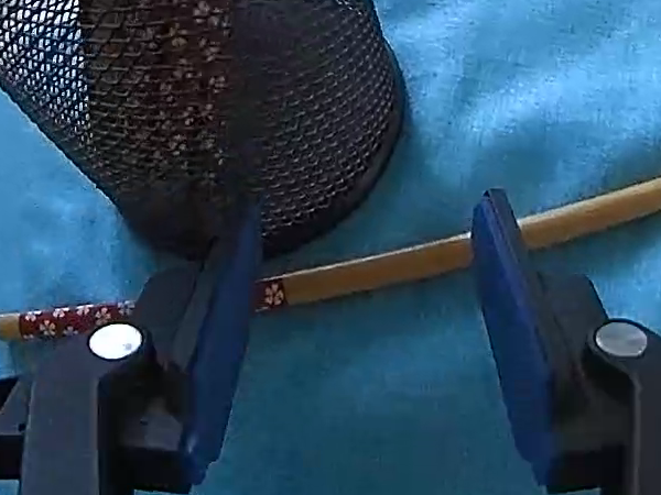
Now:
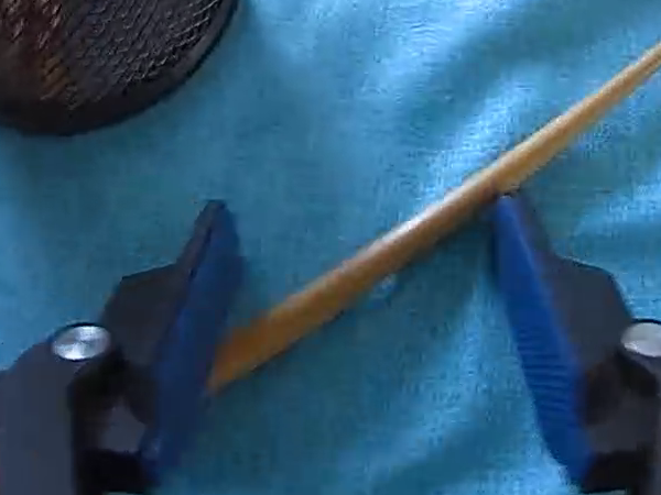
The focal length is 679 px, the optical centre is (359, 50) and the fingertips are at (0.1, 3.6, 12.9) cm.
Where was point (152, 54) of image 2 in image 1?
[321, 188]
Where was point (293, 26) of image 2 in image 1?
[453, 147]
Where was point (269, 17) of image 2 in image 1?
[430, 137]
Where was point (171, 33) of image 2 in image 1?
[338, 165]
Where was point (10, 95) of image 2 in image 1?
[175, 230]
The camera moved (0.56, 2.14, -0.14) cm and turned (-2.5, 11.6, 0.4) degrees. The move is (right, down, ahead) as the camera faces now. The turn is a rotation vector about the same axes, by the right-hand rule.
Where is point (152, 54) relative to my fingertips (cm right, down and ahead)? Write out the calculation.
Same point in image 1: (321, 188)
Lens distortion: small
With the camera's turn undone = (321, 188) rotated by (2.5, -11.6, -0.4) degrees = (181, 162)
Parallax in y = 162 - 54 = 108 px
Pixels from centre = 162 - 50 = 112 px
Depth = (focal length · move down - pixels from centre · move ahead) / parallax = (679 · 2.14 - 112 · (-0.14)) / 108 = (1453.06 - (-15.68)) / 108 = 1468.74 / 108 = 13.6 cm
Right of the camera ≈ -4.3 cm
Down from the camera ≈ 0.1 cm
Offset = (right, down, depth) - fingertips = (-4.3, 0.1, 13.6) - (0.1, 3.6, 12.9) = (-4.4, -3.5, 0.7) cm
Between the fingers? no
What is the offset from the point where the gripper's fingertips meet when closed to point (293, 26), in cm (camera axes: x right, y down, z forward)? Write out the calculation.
Same point in image 1: (453, 147)
Lens distortion: small
With the camera's turn undone = (453, 147) rotated by (2.5, -11.6, -0.4) degrees = (315, 116)
Parallax in y = 116 - 26 = 90 px
Pixels from centre = 116 - 50 = 66 px
Depth = (focal length · move down - pixels from centre · move ahead) / parallax = (679 · 2.14 - 66 · (-0.14)) / 90 = (1453.06 - (-9.24)) / 90 = 1462.3 / 90 = 16.2 cm
Right of the camera = (x - centre x) · depth / focal length = (293 - 359) · 16.2 / 679 = -1.6 cm
Down from the camera = (y - centre y) · depth / focal length = (26 - 50) · 16.2 / 679 = -0.6 cm
Offset = (right, down, depth) - fingertips = (-1.6, -0.6, 16.2) - (0.1, 3.6, 12.9) = (-1.7, -4.2, 3.3) cm
Between the fingers? no
